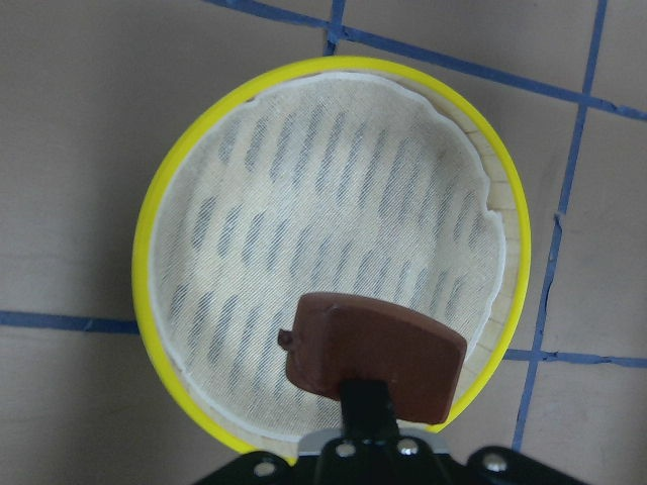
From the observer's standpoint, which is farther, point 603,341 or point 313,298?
point 603,341

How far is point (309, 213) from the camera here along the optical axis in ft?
0.954

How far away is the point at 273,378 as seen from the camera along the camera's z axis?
27.8 centimetres

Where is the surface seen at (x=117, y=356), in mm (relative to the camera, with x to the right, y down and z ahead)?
(-149, 80, 335)

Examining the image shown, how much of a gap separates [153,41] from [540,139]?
32.4 cm

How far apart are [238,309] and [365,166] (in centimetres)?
11.7

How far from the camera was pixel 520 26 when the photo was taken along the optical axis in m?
0.395

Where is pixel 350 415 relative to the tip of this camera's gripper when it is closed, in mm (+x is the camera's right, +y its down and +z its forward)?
(-6, -9, -28)

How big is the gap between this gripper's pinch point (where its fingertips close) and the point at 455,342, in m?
0.040

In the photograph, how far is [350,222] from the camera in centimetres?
29.9

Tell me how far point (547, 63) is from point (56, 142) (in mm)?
393

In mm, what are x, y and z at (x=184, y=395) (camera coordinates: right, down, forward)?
(-73, 78, 241)

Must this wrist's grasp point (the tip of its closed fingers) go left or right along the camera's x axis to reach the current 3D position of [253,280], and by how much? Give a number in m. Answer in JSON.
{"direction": "left", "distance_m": 0.056}

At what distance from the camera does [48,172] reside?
0.310m

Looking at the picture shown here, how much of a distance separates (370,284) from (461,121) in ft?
0.375

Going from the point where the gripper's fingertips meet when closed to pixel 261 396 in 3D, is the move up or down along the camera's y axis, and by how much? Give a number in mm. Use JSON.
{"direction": "down", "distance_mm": 31}

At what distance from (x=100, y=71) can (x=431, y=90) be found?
21.7cm

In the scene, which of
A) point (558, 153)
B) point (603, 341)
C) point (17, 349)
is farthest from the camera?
point (603, 341)

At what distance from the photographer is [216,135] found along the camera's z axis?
0.821 ft

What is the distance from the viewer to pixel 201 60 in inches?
12.92

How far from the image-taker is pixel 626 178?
44.4 centimetres

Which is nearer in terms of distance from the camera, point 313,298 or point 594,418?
point 313,298

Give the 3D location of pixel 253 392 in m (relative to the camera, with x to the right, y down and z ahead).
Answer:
(-0.042, 0.086, 0.271)

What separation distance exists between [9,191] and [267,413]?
0.221m

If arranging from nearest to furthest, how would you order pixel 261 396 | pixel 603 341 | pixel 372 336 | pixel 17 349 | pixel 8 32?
1. pixel 372 336
2. pixel 261 396
3. pixel 8 32
4. pixel 17 349
5. pixel 603 341

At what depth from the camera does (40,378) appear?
323 millimetres

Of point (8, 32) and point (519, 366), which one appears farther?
point (519, 366)
